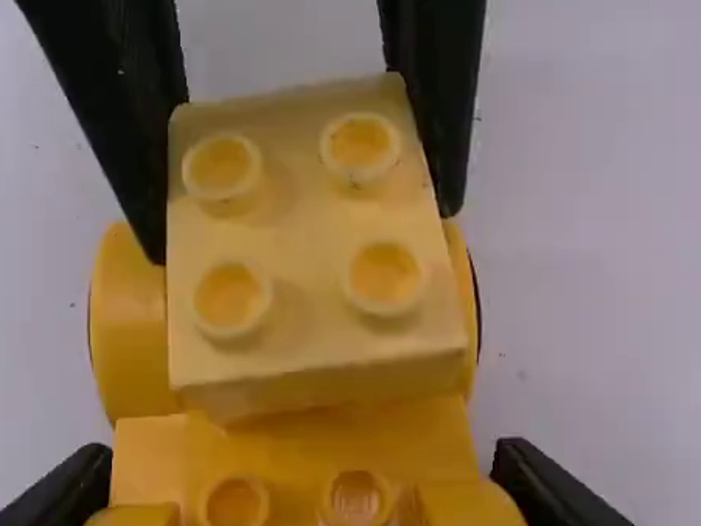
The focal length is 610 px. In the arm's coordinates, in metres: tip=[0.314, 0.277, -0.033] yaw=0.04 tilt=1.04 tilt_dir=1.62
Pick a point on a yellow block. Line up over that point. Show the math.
Yellow block: pixel (313, 296)
Going straight down, the gripper lands at: (311, 476)
Error right in the image ≈ 0.000 m
Error up in the image ≈ 0.010 m
Image right, in the arm's axes = (cos(yaw), sin(yaw)) = (cos(0.04), sin(0.04)) = (0.999, 0.040)
Image up, in the arm's axes = (-sin(yaw), cos(yaw)) = (-0.040, 0.999)
Move = error right · image right + error up · image up = 0.000 · (0.999, 0.040) + 0.010 · (-0.040, 0.999) = (0.000, 0.010) m
Goal = tip + move = (0.314, 0.277) + (0.000, 0.010) = (0.314, 0.287) m
Distance to move = √(0.000² + 0.010²) = 0.010 m
Lined up before the move (within 0.02 m)? 0.010 < 0.02, so yes
